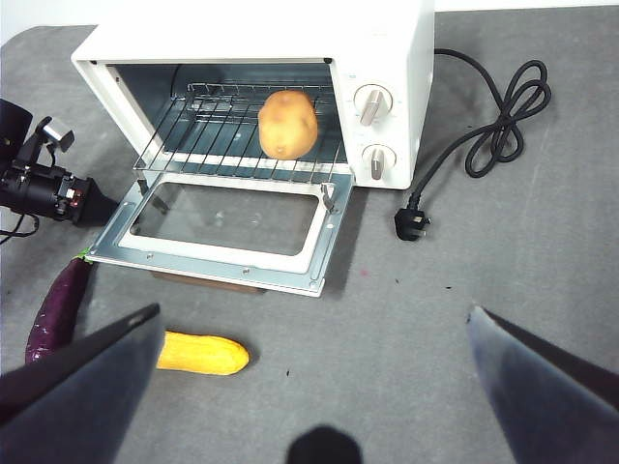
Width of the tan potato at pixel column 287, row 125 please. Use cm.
about 6.4 cm

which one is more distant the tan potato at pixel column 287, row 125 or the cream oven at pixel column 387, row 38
the tan potato

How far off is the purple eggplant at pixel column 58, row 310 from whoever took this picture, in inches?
about 19.1 in

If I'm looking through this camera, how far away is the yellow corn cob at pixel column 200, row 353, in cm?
about 42.4 cm

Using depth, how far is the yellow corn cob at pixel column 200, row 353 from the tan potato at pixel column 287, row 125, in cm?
about 24.3 cm

